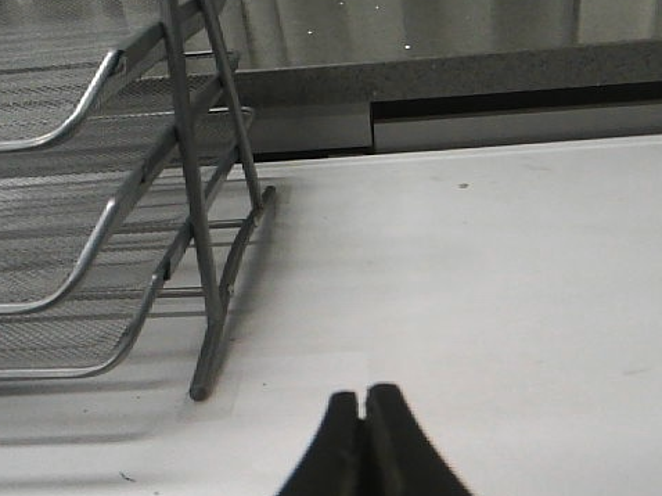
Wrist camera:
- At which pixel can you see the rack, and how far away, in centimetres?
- (74, 119), 31.6 centimeters
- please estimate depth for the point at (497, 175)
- Around 61.9 centimeters.
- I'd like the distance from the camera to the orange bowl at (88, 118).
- Not in this picture.
